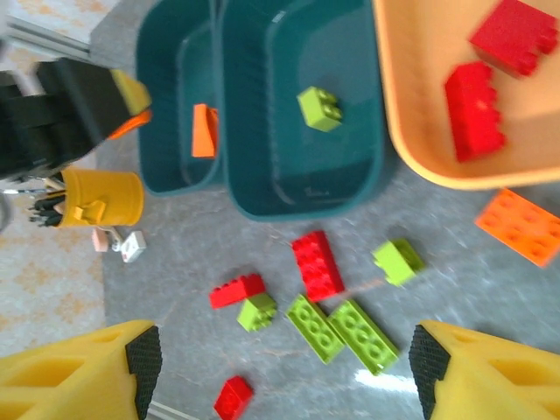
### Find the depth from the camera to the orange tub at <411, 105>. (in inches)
9.8 in.

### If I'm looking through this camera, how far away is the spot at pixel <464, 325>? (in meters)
0.265 m.

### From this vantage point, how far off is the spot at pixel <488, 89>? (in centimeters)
22.7 cm.

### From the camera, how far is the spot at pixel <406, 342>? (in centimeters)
29.3 cm.

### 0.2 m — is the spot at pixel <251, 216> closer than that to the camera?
Nope.

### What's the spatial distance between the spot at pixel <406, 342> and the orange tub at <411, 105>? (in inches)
7.7 in.

